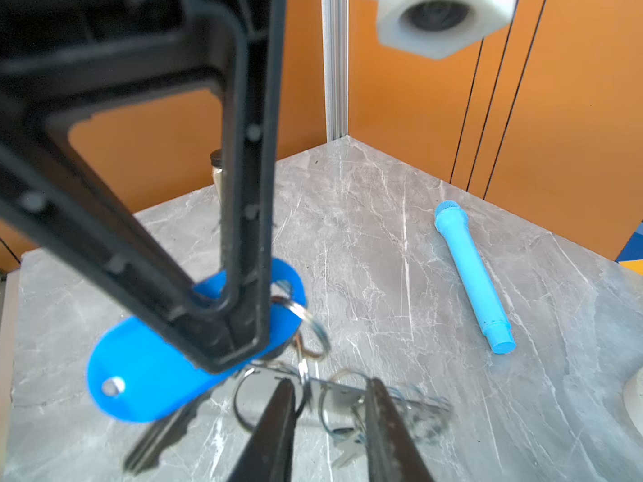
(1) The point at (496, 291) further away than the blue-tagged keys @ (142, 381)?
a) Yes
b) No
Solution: a) Yes
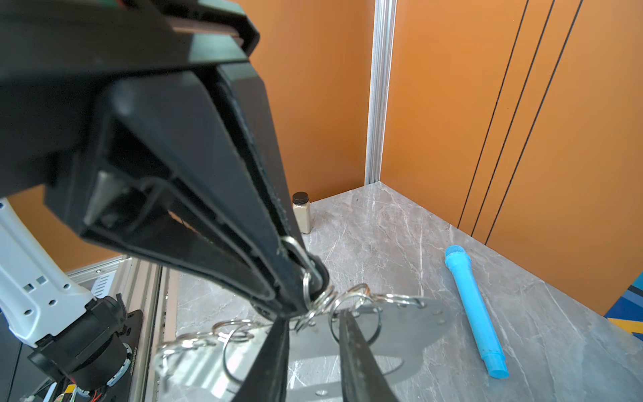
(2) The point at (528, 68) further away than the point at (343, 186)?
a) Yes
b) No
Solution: b) No
